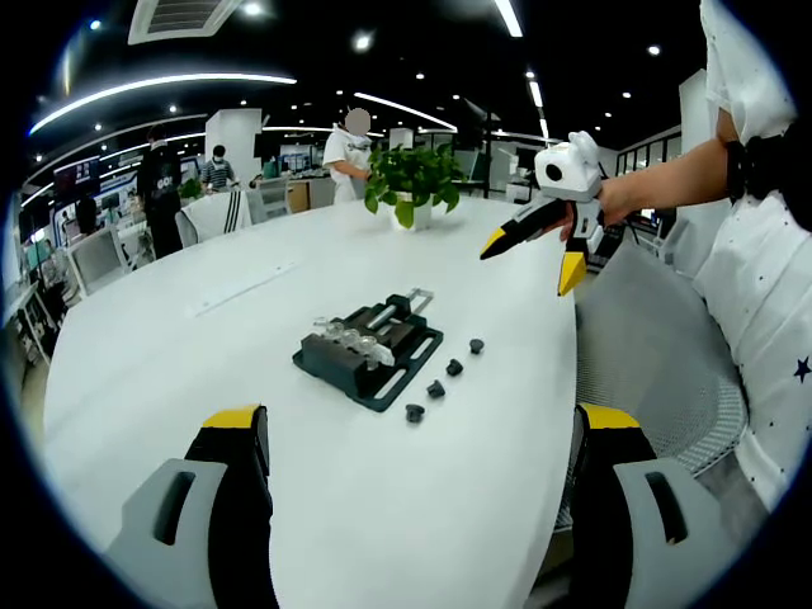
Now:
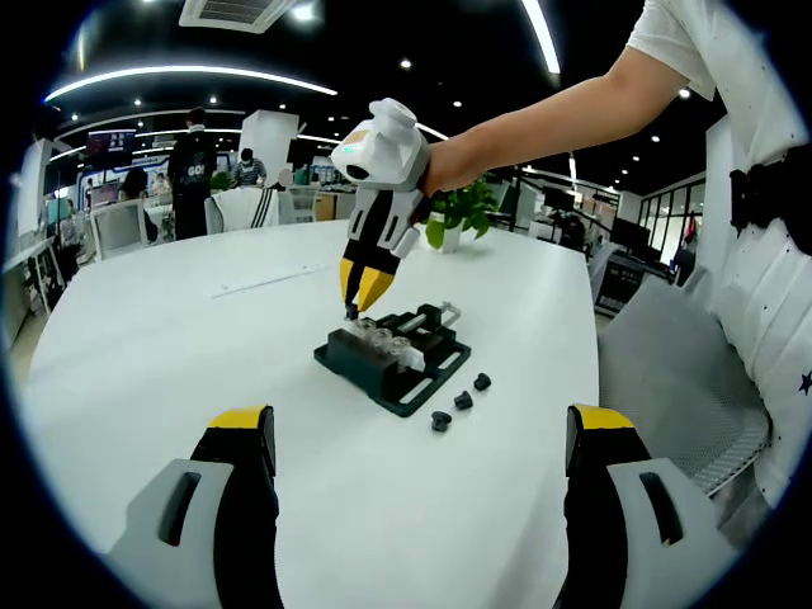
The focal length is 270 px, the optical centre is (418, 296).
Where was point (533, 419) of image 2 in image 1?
[508, 400]
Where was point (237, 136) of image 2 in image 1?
[202, 139]
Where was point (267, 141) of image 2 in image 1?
[232, 139]
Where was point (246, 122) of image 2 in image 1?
[209, 124]
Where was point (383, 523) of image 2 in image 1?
[369, 515]
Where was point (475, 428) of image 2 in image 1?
[450, 416]
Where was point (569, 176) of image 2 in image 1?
[541, 136]
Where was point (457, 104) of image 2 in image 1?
[420, 76]
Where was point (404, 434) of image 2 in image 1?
[382, 429]
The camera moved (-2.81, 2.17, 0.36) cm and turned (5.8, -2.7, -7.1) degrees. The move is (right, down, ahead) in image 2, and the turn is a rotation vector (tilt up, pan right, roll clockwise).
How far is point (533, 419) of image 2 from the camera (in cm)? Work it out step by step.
Same point in image 1: (508, 400)
Lens distortion: too large to triangulate
Depth ≈ 24.7 cm
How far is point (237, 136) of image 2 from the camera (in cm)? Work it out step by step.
Same point in image 1: (202, 139)
Lens distortion: too large to triangulate
Depth ≈ 406.4 cm
